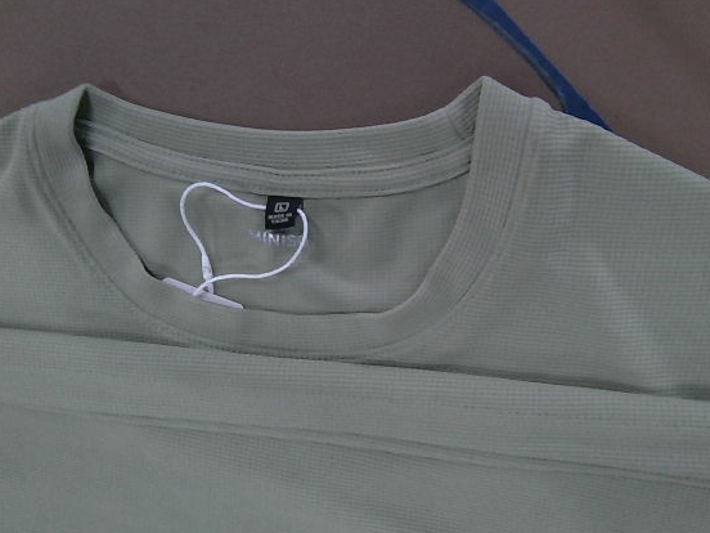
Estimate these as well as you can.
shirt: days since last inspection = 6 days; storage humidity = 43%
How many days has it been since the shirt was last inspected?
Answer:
It has been 6 days since the shirt was last inspected.
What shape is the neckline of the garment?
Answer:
Rounded, a crew neck
The spot at pixel x=362, y=321 closer than 100 millimeters to the lens?
Answer:
no
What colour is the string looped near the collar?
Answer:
The string is white.
Kindly provide the distance between the black neck label at x=283, y=211 and the spot at pixel x=546, y=417.
Answer:
143 millimeters
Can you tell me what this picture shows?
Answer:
A folded pale green crew-neck shirt with a white tag string at its collar lies on a brownish surface with a blue stripe.
